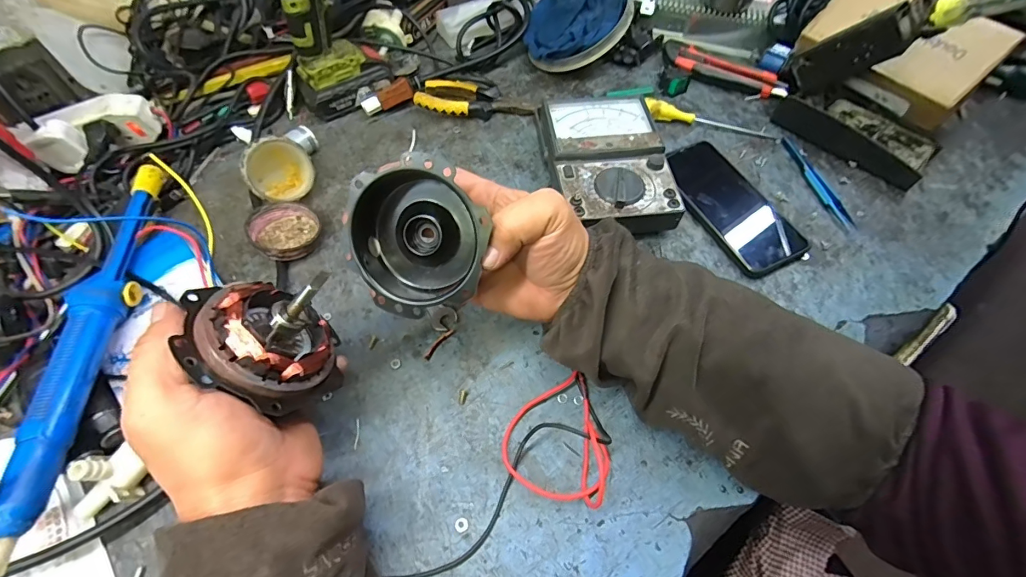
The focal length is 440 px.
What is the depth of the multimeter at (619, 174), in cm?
45.0
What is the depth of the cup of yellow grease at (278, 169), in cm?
43.7
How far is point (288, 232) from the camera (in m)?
0.404
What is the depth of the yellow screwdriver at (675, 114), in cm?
51.4
